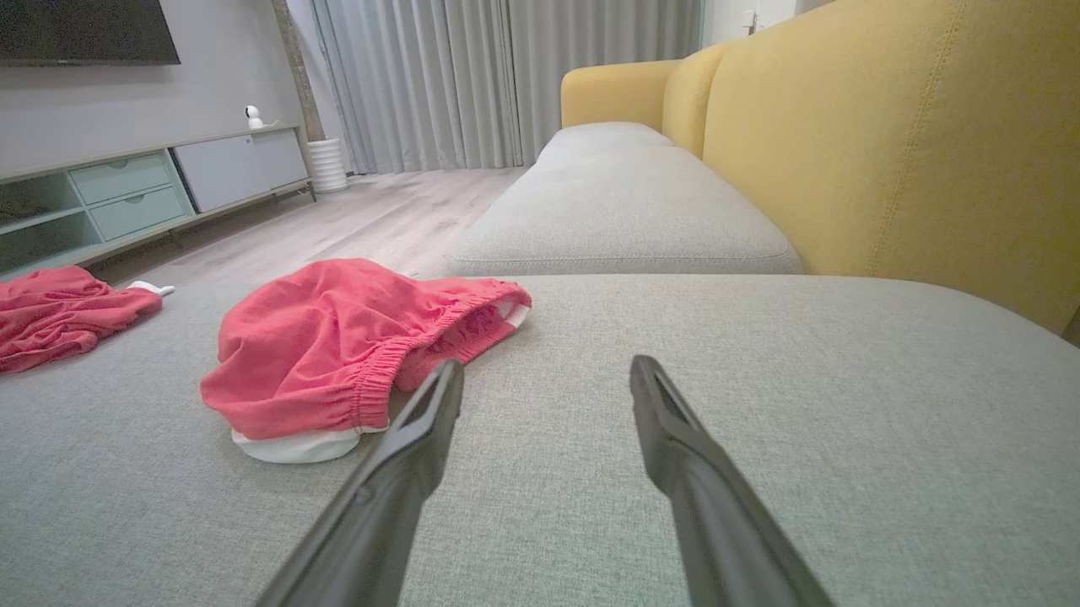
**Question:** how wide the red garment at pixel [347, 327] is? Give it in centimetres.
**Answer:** Around 18.6 centimetres

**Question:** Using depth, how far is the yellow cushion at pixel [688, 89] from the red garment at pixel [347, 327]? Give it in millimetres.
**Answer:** Around 1802 millimetres

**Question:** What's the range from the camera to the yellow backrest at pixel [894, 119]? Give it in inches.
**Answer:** Around 18.1 inches

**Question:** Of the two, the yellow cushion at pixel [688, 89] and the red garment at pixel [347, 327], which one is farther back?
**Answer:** The yellow cushion

